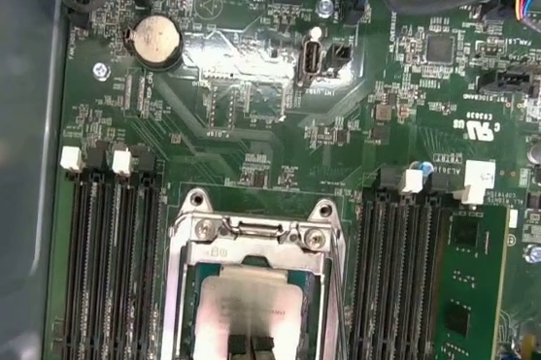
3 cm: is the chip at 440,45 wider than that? no
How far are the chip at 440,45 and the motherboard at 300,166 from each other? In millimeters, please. Around 81 mm.
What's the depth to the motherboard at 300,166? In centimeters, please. Somewhere near 16.7 cm.
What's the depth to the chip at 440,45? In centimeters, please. Depth: 16.6 cm.
